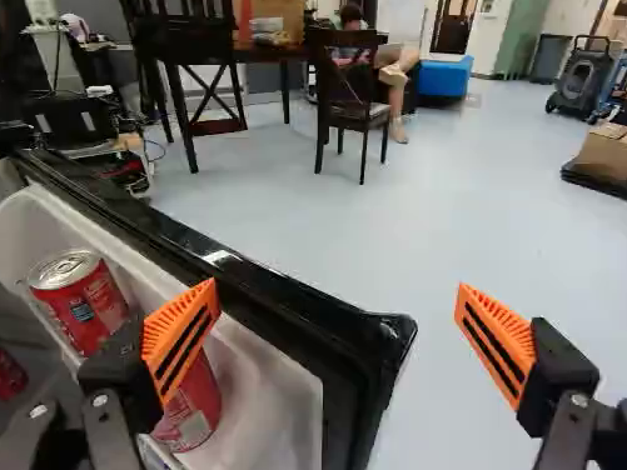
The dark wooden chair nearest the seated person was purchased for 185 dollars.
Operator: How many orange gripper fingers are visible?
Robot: Two
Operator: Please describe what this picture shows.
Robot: A gripper with orange ribbed fingers is positioned near a white bin or shelf with a black edge holding red cans, in a room with a pale floor, dark wooden chairs and a seated person in the background.
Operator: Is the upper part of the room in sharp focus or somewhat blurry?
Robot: Somewhat blurry
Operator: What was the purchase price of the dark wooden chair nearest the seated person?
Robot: The chair was purchased for 185 dollars.
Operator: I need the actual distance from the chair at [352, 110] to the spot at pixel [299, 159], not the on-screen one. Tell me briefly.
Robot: Approximately 0.63 meters.
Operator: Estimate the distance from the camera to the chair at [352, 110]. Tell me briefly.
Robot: Somewhere near 1.88 meters.
